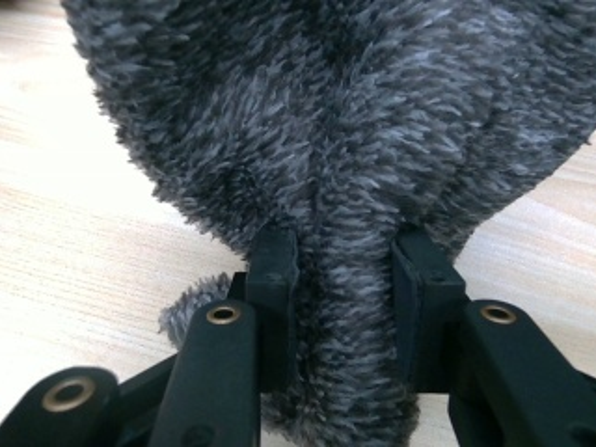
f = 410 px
camera-to-pixel (108, 347) distance (meters) = 0.157
point-to-point distance the grey fuzzy plush toy at (356, 121)–pixel (56, 84) (meters) = 0.194
pixel (56, 84) compared to pixel (220, 202), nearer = pixel (220, 202)
the grey fuzzy plush toy at (356, 121) depth (from camera) (meters) = 0.085
range to pixel (494, 45) (meters) = 0.078
measured depth of pixel (332, 425) (meters) = 0.091
depth at pixel (466, 397) (meters) = 0.071
pixel (332, 224) depth from viewpoint (meters) = 0.090
